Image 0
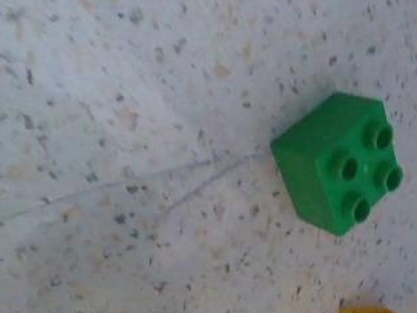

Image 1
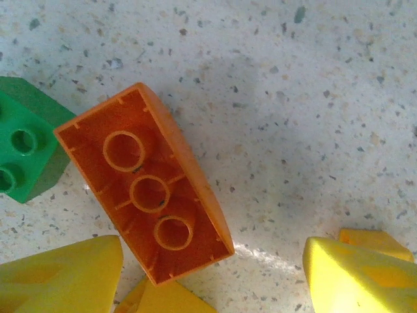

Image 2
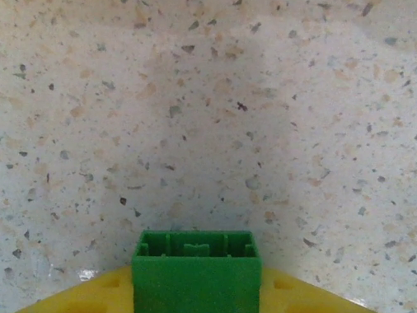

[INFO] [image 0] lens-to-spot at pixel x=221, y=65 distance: 0.141 meters
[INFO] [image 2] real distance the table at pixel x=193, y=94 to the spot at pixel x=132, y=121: 0.017 meters
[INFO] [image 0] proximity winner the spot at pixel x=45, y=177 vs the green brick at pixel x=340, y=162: the spot at pixel x=45, y=177
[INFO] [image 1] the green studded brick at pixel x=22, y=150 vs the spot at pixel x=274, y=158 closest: the green studded brick at pixel x=22, y=150
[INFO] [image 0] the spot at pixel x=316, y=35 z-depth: 0.157 meters
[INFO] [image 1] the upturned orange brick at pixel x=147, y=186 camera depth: 0.090 meters
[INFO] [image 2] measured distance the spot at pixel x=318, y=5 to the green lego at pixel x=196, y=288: 0.074 meters
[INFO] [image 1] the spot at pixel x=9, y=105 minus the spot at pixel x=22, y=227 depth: -0.033 meters
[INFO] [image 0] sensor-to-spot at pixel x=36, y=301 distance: 0.127 meters
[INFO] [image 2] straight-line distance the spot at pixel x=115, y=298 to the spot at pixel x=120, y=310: 0.005 meters
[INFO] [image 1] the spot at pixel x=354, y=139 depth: 0.098 meters
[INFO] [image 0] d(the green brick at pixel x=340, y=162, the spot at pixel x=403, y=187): 0.074 meters
